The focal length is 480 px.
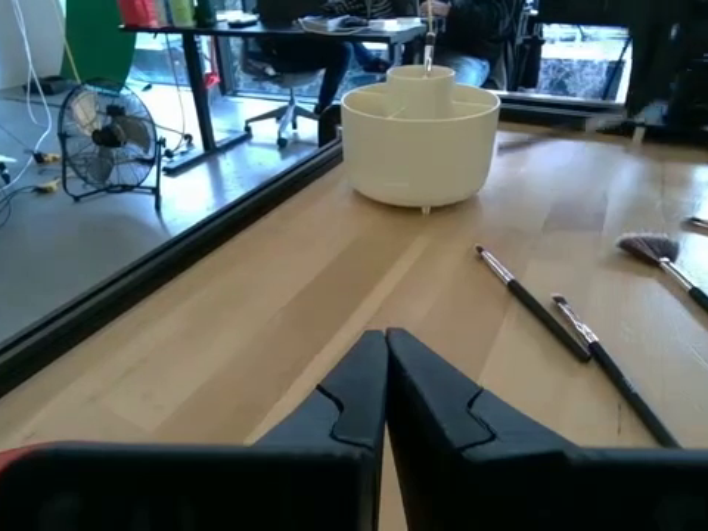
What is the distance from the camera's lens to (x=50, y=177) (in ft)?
9.06

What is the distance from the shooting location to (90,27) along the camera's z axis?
11.924ft

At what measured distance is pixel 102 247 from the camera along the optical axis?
2127 mm

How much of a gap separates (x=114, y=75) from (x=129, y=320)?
4050mm

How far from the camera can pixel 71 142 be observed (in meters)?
2.43

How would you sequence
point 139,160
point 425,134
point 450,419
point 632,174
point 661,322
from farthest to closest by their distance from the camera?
point 139,160
point 632,174
point 425,134
point 661,322
point 450,419

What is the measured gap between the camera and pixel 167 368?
29.0cm

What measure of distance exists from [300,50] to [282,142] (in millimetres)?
729

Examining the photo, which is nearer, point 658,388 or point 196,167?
point 658,388

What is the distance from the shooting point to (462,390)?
74 millimetres

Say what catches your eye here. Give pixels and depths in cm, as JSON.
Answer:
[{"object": "cream-white round cup", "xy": [419, 140], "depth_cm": 40.9}]

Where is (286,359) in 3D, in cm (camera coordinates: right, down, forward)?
(-4.2, 5.8, 29.6)

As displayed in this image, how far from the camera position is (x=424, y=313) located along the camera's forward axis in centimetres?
33.1

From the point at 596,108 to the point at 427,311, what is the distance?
20.54 inches

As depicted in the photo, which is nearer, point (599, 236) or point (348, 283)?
point (348, 283)

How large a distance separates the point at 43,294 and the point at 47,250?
1.232 feet

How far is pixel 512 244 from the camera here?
41.1cm

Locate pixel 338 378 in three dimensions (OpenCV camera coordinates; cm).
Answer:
(-0.3, 1.8, 7.8)
